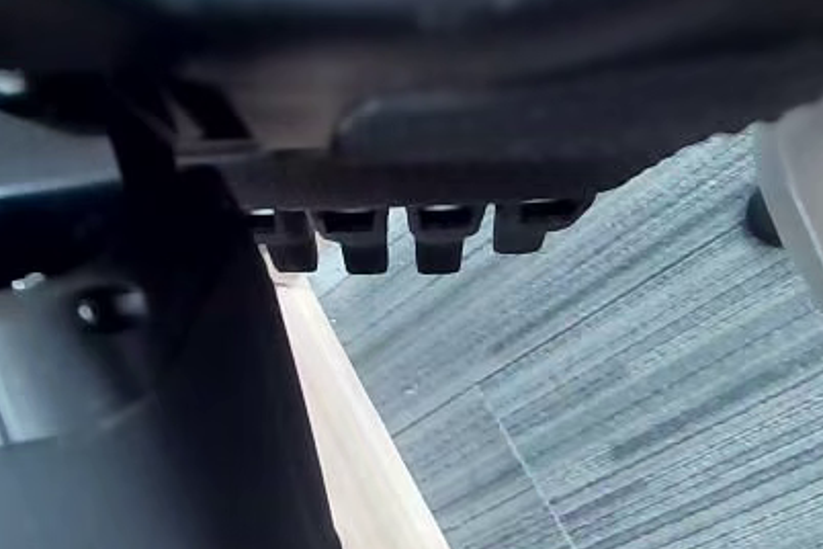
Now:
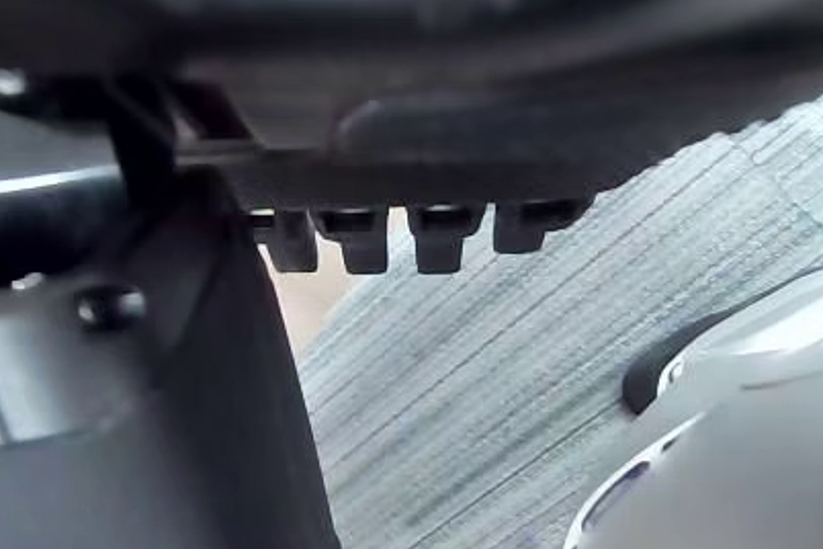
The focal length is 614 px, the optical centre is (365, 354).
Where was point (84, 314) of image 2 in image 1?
on the gripper
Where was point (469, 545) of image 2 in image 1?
[555, 373]
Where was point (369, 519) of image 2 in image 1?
[452, 344]
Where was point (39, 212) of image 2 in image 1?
on the gripper
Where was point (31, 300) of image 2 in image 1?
on the gripper
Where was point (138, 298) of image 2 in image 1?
on the gripper
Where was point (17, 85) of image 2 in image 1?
on the gripper
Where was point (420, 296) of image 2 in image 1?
hidden
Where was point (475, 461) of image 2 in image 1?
[571, 288]
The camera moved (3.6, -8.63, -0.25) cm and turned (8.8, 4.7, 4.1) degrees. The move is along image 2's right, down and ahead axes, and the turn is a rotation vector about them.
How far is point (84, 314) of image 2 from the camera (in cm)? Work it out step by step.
Match in image 1: it moves with the camera, so can't triangulate
Depth by eye ≈ 4.4 cm
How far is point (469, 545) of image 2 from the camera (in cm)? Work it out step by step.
Match in image 1: (555, 373)
Lens distortion: small
Without the rotation = (555, 373) rotated by (-8.8, -4.7, -4.1) degrees = (508, 455)
Shift in y = 455 − 545 = -90 px
Pixels from centre = 455 − 354 = 101 px
Depth = (focal length × move down − pixels from centre × move ahead) ÷ shift = (614 × (-8.63) − 101 × (-0.25)) ÷ (-90) = (-5298.82 − (-25.25)) ÷ (-90) = -5273.57 ÷ (-90) = 58.6 cm
